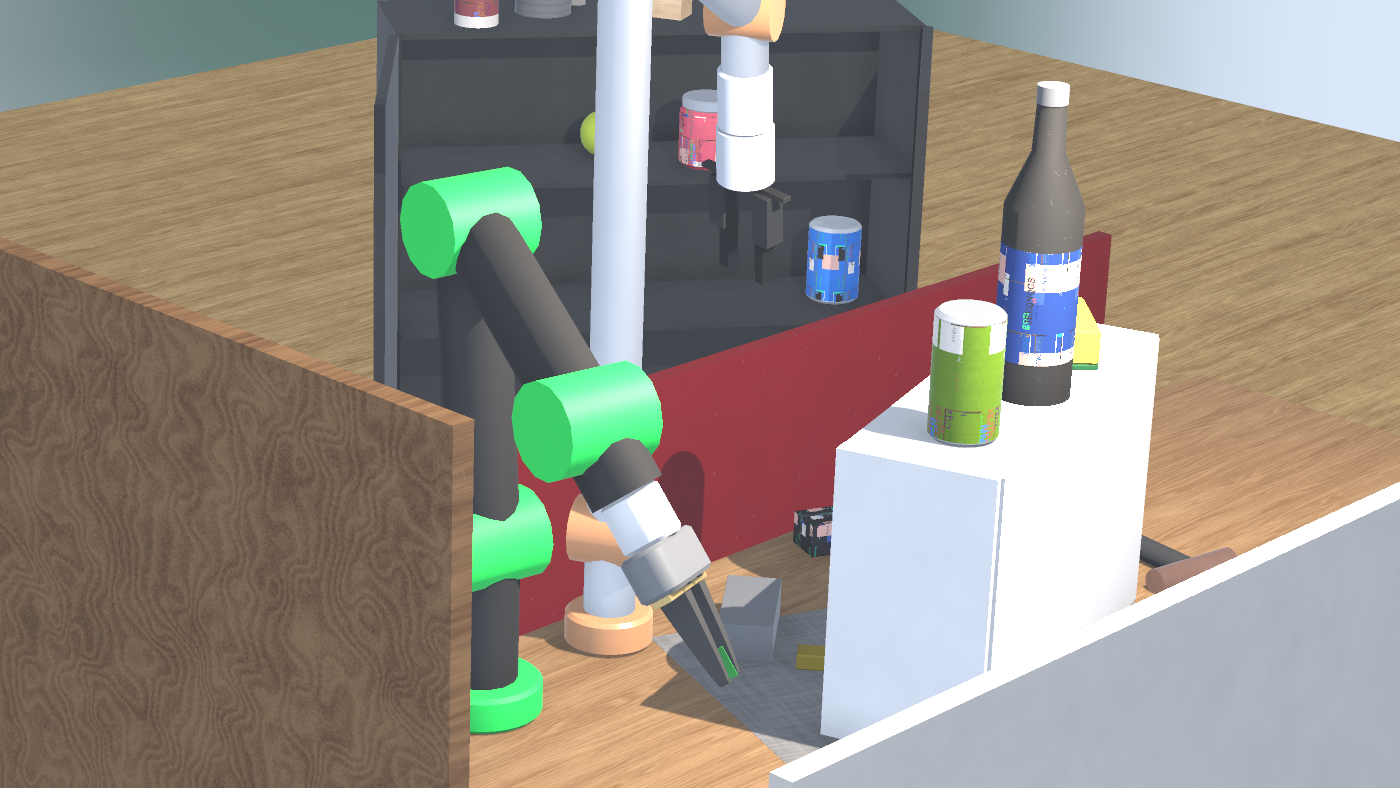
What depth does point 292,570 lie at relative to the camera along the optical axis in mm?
2375

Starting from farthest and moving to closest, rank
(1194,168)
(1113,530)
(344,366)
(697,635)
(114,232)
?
(1194,168)
(114,232)
(344,366)
(1113,530)
(697,635)

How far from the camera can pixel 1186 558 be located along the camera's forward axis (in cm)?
336.2

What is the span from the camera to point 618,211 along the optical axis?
117.83 inches

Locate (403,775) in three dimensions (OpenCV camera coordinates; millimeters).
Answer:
(-216, 277, 2339)

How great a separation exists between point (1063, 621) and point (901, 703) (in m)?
0.229

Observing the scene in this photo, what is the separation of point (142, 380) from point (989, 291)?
1.634 metres

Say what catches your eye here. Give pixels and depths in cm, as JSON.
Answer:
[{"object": "can", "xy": [967, 373], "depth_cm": 288.4}, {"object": "bottle", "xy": [1042, 261], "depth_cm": 297.2}]

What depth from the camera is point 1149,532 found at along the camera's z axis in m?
3.493

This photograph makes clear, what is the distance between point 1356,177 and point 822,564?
4.462 m

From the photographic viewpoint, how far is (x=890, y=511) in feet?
9.489

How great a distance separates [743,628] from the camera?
10.265 feet

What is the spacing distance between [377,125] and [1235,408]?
1087 millimetres

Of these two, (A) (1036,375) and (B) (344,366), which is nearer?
(A) (1036,375)

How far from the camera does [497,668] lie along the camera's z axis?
2.973 metres

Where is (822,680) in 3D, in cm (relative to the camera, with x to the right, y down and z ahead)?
(11.8, 27.7, 310.5)

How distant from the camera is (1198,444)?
3.755 m

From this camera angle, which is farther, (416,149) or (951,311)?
(416,149)
